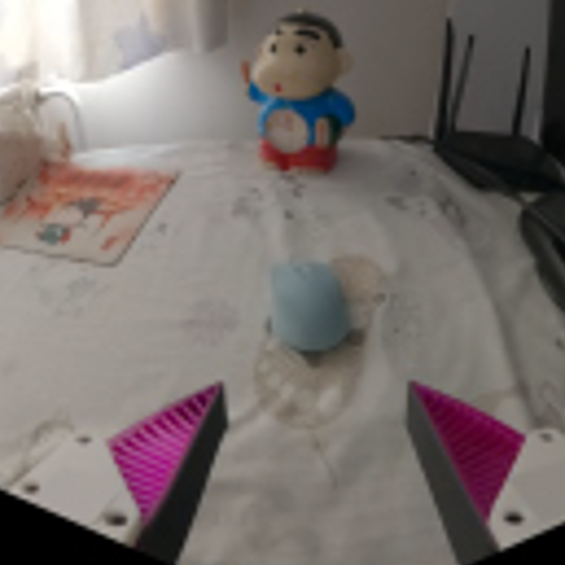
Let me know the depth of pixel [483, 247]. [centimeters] 39.8 centimeters
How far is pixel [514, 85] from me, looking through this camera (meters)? 0.637 meters
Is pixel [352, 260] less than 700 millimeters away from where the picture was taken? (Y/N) Y
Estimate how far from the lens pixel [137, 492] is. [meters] 0.082 meters
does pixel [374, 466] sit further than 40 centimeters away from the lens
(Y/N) N
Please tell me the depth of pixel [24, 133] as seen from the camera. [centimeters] 47.0 centimeters
